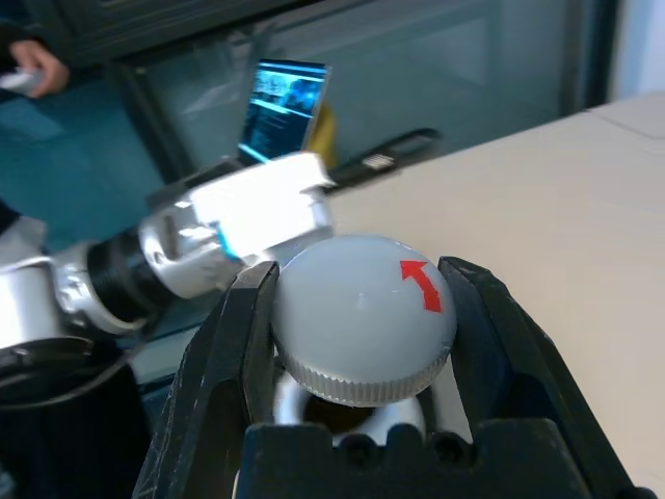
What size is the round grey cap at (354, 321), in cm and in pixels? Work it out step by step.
Real size ~ 4.8 cm
Edge pixels: (273, 321), (455, 321)
Size in the image = 455 - 273 = 182 px
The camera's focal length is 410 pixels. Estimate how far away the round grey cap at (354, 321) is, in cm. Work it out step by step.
Depth = focal length * real size / size in the image = 410 * 4.8 / 182 = 10.8 cm
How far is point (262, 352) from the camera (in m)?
0.10
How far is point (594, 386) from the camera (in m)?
0.30
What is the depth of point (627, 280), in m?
0.37
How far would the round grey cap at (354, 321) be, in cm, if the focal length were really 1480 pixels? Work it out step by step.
Depth = focal length * real size / size in the image = 1480 * 4.8 / 182 = 39.0 cm
